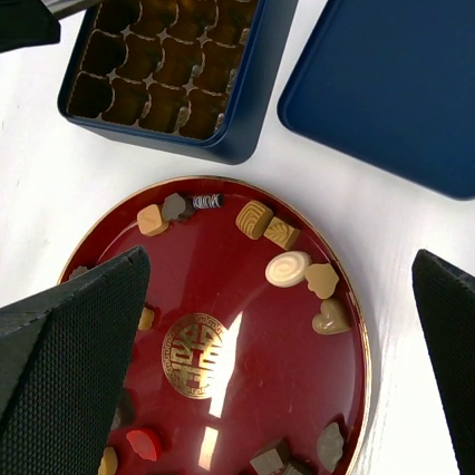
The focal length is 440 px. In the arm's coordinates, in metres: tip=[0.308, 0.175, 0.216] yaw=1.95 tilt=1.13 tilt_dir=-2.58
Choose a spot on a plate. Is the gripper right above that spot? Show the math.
Plate: at (264, 380)
Going straight down, the gripper lands at: (376, 286)
Gap right in the image ≈ -0.089 m
Gap up in the image ≈ -0.072 m
Image right, in the arm's axes = (cos(yaw), sin(yaw)) = (cos(1.95), sin(1.95)) = (-0.370, 0.929)
Image up, in the arm's axes = (-sin(yaw), cos(yaw)) = (-0.929, -0.370)
Move = gap right × image right + gap up × image up = -0.089 × (-0.370, 0.929) + (-0.072) × (-0.929, -0.370) = (0.100, -0.056) m
Target = tip + move = (0.308, 0.175) + (0.100, -0.056) = (0.408, 0.119) m
Length of the move = √(0.100² + (-0.056)²) = 0.115 m
Lined up (within 0.02 m)? 0.115 ≥ 0.02, so no
